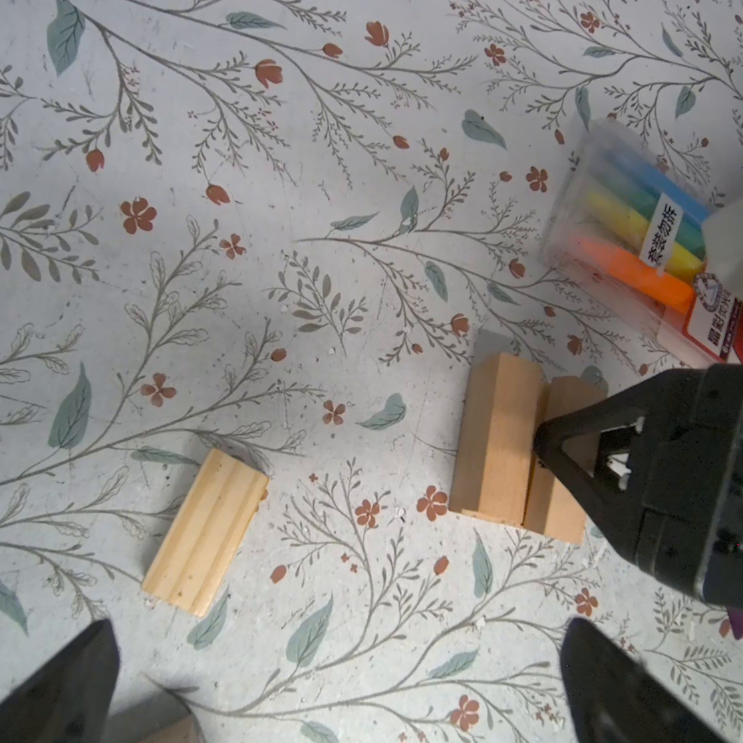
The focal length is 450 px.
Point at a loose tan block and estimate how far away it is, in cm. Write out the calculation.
Position in the image: (207, 533)
Endpoints: (175, 517), (237, 548)
Apparent size = √((237 − 175)² + (548 − 517)²) = 69 px
Actual size ≈ 2.9 cm
Depth = focal length × actual size ÷ apparent size = 450 × 2.9 ÷ 69 = 18.9 cm
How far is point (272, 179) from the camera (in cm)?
23.7
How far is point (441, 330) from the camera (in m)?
0.250
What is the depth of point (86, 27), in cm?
22.2
